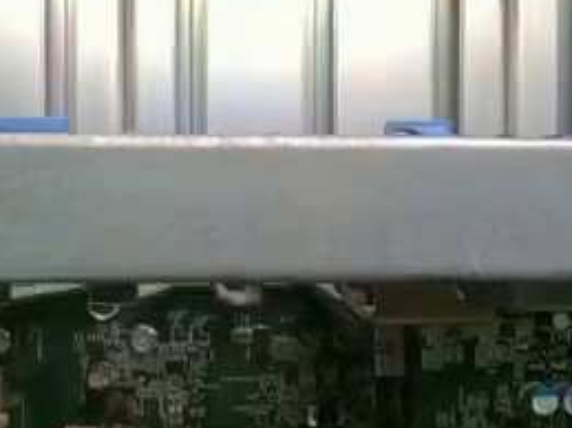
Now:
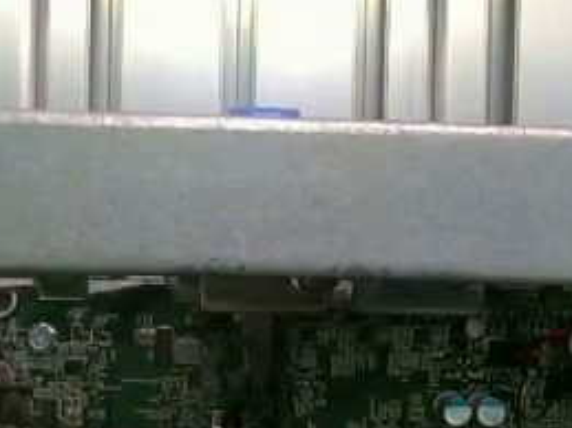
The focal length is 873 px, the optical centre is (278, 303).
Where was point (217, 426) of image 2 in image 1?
[313, 421]
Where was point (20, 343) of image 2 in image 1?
[123, 344]
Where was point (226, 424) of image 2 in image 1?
[321, 419]
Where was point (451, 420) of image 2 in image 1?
[539, 409]
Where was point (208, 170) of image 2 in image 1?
[443, 187]
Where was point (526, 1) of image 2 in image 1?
out of view
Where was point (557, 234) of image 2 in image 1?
out of view
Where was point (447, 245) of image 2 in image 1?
out of view
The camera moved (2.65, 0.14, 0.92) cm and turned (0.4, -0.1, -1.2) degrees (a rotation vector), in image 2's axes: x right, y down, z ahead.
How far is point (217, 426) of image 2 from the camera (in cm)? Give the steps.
Match in image 1: (313, 421)
Lens distortion: small
With the camera's turn undone = (313, 421) rotated by (-0.4, 0.1, 1.2) degrees = (312, 428)
Shift in x = 312 − 217 = 95 px
Pixels from centre = 312 − 278 = 34 px
Depth = (focal length × move right − pixels from centre × move ahead) ÷ shift = (873 × 2.65 − 34 × 0.92) ÷ 95 = (2313.45 − 31.28) ÷ 95 = 2282.17 ÷ 95 = 24.0 cm
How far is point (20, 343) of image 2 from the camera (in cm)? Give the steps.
Match in image 1: (123, 344)
Lens distortion: small
With the camera's turn undone = (123, 344) rotated by (-0.4, 0.1, 1.2) degrees = (124, 347)
Shift in x = 124 − 20 = 104 px
Pixels from centre = 124 − 278 = -154 px
Depth = (focal length × move right − pixels from centre × move ahead) ÷ shift = (873 × 2.65 − (-154) × 0.92) ÷ 104 = (2313.45 − (-141.68)) ÷ 104 = 2455.13 ÷ 104 = 23.6 cm
